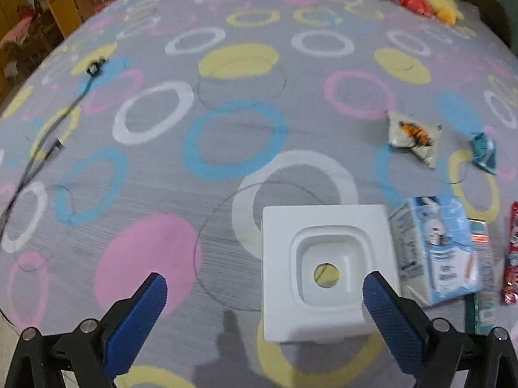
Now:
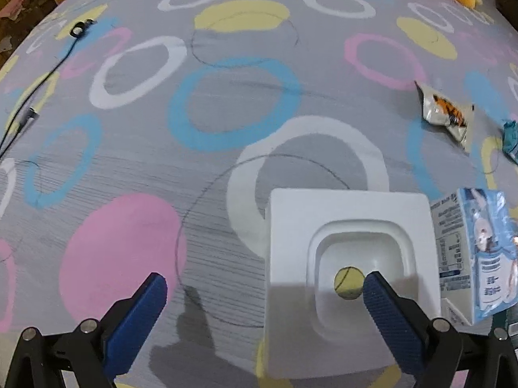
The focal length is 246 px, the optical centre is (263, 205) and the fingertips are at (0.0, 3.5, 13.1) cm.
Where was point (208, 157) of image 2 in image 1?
[216, 184]
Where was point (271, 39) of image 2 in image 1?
[263, 84]
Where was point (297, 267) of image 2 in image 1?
[283, 264]
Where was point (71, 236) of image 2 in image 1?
[103, 248]
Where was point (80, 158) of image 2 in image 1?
[109, 185]
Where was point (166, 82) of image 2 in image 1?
[179, 124]
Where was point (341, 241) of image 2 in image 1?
[318, 244]
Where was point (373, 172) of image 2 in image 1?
[345, 191]
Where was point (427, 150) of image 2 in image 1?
[393, 169]
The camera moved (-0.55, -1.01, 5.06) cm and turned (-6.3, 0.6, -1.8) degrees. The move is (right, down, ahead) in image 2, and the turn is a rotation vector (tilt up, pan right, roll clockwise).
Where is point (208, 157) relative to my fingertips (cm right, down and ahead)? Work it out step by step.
Same point in image 1: (216, 184)
Lens distortion: small
Corrected for the turn = (216, 184) rotated by (6.3, -0.6, 1.8) degrees = (214, 155)
Disparity in x = 214 - 208 = 6 px, too small to triangulate
Estimated depth ≈ 16.3 cm
Right of the camera ≈ -3.8 cm
Down from the camera ≈ -3.3 cm
From the fingertips = (right, down, depth) - fingertips = (-3.8, -3.3, 16.3) - (0.0, 3.5, 13.1) = (-3.8, -6.8, 3.2) cm
Would the fingertips close on that exact spot? no
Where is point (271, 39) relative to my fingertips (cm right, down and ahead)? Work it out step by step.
Same point in image 1: (263, 84)
Lens distortion: too large to triangulate
Estimated depth ≈ 20.8 cm
Right of the camera ≈ 0.8 cm
Down from the camera ≈ -16.7 cm
From the fingertips = (right, down, depth) - fingertips = (0.8, -16.7, 20.8) - (0.0, 3.5, 13.1) = (0.8, -20.2, 7.7) cm
Would the fingertips close on that exact spot? no
